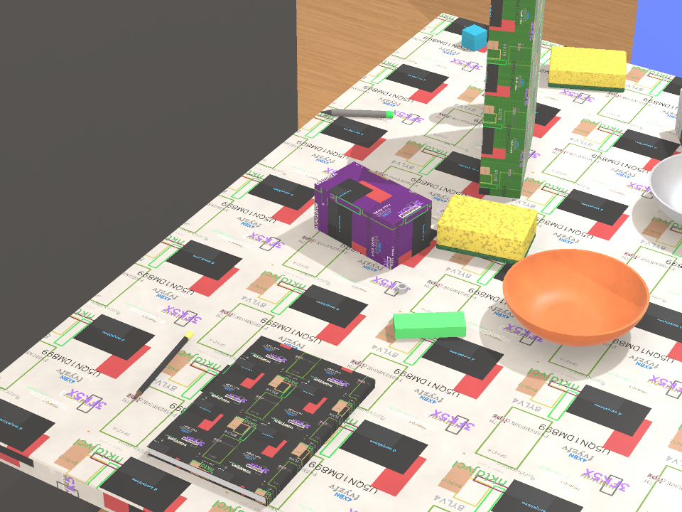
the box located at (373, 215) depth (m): 2.0
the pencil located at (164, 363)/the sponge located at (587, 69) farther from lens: sponge
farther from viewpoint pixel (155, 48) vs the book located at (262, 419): pixel (155, 48)
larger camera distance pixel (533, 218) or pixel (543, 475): pixel (533, 218)
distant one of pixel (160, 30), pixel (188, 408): pixel (160, 30)
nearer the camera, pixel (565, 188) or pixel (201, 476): pixel (201, 476)
